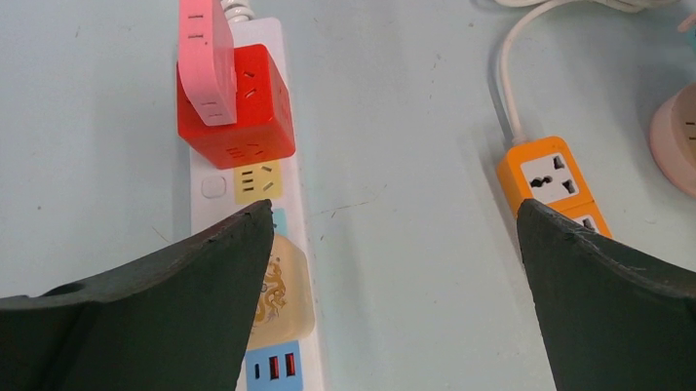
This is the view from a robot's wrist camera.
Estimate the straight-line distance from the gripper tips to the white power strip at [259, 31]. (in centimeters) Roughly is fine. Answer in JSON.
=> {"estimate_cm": 26}
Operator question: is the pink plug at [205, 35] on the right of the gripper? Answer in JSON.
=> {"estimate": false}
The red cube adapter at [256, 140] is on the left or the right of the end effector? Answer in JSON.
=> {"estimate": "left"}
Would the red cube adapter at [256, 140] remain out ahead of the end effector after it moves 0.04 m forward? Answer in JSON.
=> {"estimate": true}
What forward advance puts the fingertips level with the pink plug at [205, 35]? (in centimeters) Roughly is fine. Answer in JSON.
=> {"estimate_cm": 10}
